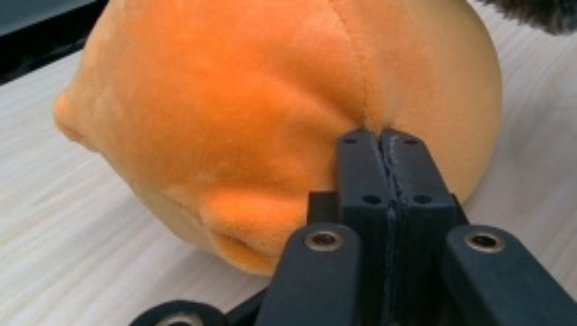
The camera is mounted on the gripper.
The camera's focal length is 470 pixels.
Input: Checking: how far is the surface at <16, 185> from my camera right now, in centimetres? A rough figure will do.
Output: Its depth is about 26 centimetres.
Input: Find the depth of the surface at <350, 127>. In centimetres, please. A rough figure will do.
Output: Roughly 10 centimetres from the viewpoint.
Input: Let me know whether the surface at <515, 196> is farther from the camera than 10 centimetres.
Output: Yes
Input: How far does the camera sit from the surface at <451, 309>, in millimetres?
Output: The surface at <451, 309> sits about 71 millimetres away.
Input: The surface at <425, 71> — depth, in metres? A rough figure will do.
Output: It's about 0.11 metres away.
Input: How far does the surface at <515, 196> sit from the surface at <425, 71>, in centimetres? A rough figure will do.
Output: Roughly 10 centimetres in a straight line.
